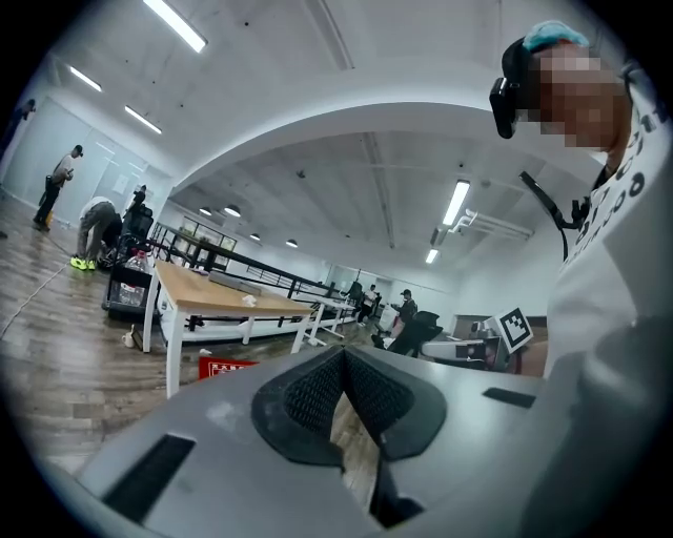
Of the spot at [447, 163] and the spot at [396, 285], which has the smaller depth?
The spot at [447, 163].

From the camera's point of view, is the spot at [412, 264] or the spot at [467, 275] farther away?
The spot at [412, 264], by depth.

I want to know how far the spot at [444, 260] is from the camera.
I'd say 17.0 feet.

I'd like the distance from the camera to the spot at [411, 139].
Somewhere near 6.3 feet.

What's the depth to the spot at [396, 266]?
Roughly 19.5 feet from the viewpoint.

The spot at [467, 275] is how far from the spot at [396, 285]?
Estimated: 8.4 feet.

